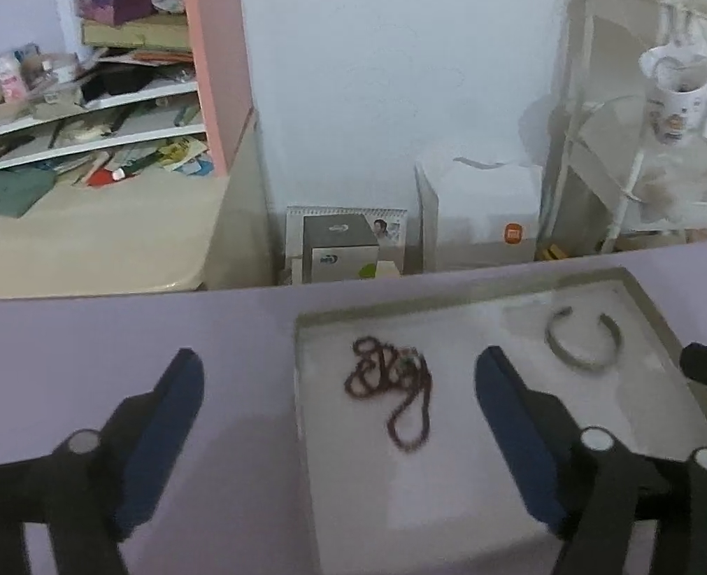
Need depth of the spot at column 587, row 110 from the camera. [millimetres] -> 636
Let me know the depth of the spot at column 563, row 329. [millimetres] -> 323
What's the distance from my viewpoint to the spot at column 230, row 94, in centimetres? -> 53.1
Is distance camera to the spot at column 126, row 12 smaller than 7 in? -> no
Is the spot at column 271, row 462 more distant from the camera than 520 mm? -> no
